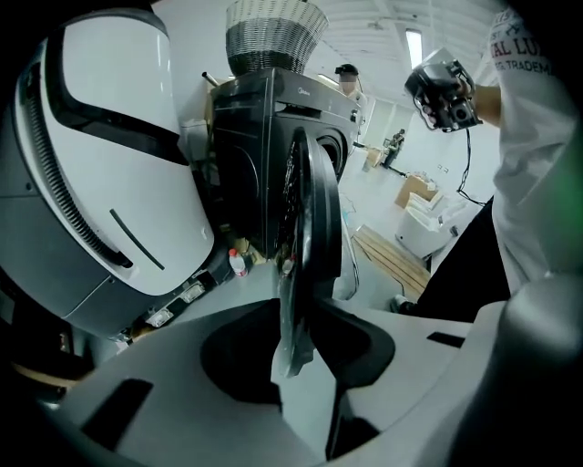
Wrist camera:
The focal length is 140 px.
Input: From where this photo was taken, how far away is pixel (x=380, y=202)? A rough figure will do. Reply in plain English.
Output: 2171 mm from the camera.
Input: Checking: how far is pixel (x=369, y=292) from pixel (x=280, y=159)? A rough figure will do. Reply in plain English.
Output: Roughly 841 mm in a straight line.
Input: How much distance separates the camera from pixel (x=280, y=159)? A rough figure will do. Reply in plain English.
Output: Approximately 397 mm.
